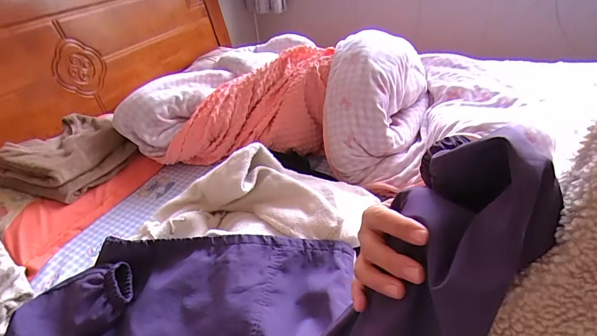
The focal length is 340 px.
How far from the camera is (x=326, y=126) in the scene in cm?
98.9

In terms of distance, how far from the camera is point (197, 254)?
693 millimetres

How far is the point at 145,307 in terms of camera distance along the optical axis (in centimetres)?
63.2

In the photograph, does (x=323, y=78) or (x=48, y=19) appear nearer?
(x=323, y=78)

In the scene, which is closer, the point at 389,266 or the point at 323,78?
the point at 389,266

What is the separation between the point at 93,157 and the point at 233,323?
0.76m

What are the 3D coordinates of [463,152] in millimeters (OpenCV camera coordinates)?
(130, -12, 271)

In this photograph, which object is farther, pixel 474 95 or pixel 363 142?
pixel 474 95

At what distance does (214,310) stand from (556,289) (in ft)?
1.66

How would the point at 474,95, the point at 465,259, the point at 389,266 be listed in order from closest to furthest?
the point at 465,259 < the point at 389,266 < the point at 474,95

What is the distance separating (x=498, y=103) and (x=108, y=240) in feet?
3.44

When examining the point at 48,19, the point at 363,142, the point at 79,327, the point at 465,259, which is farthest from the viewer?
the point at 48,19

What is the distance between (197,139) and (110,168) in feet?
0.94

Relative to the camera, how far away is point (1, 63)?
3.851ft

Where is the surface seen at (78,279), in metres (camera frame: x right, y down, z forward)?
(-0.439, 0.223, 0.673)

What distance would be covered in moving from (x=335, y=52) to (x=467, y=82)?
1.481 ft

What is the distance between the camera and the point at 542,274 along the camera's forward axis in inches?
9.34

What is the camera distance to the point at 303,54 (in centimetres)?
121.3

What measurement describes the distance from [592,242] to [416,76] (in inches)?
37.21

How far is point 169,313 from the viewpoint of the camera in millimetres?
617

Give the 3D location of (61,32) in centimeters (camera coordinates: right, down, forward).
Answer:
(-94.7, -54.2, 136.9)

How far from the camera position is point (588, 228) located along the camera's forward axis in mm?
226

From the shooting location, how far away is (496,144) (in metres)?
0.24
